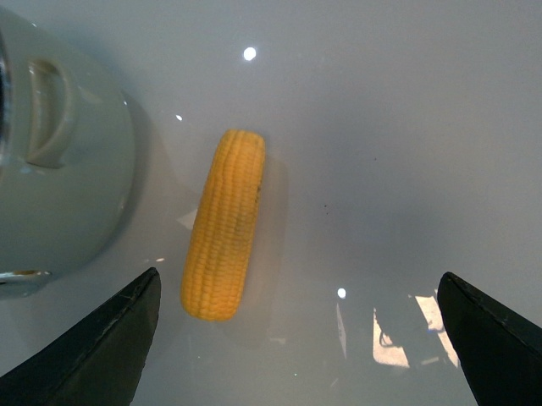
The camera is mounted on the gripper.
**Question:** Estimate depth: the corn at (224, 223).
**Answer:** I'd estimate 0.254 metres.

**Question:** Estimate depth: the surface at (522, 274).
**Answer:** I'd estimate 0.241 metres.

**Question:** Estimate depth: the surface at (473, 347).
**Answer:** I'd estimate 0.085 metres.

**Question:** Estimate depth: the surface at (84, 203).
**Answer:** I'd estimate 0.263 metres.

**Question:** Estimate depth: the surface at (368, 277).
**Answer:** I'd estimate 0.270 metres.

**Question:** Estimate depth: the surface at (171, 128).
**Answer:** I'd estimate 0.335 metres.

